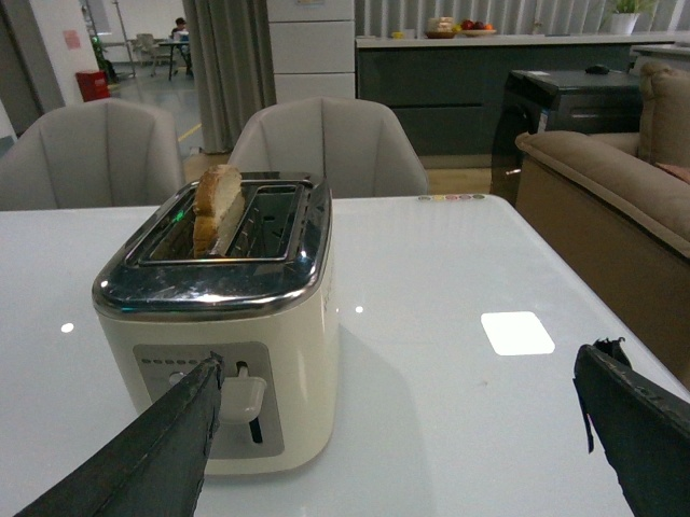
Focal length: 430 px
Gripper vs the toaster lever in the camera picture: move up or move down to point straight at it?
Answer: Shift down.
